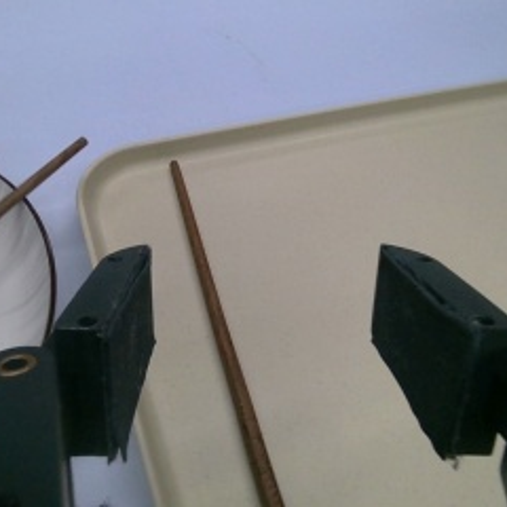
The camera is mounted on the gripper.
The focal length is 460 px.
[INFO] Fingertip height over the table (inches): 3.0
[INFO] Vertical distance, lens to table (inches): 6.7
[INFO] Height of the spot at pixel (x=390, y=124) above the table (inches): 0.0
